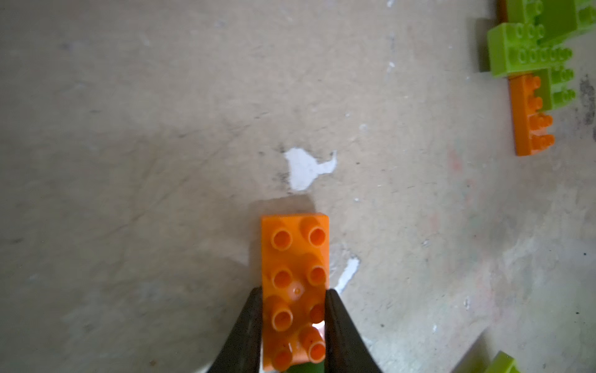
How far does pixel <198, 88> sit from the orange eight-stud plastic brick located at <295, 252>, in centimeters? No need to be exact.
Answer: 8
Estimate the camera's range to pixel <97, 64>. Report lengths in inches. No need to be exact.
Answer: 3
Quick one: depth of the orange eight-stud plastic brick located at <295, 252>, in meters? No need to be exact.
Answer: 0.09
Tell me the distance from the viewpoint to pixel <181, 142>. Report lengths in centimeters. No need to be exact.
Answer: 9
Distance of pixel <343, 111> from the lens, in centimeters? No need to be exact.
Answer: 12
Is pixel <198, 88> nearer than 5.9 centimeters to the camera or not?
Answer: No.
